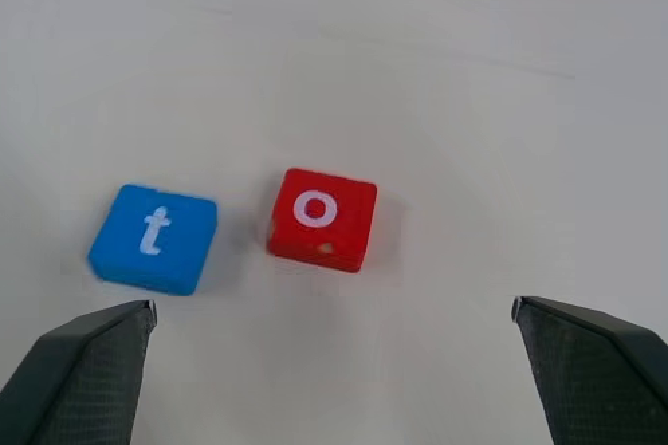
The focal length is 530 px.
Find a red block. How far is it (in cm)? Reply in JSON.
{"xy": [322, 211], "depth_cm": 16.4}
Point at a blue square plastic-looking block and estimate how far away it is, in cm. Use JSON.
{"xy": [154, 237], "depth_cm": 15.5}
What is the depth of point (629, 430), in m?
0.068
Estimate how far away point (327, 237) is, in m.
0.160
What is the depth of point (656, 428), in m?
0.064
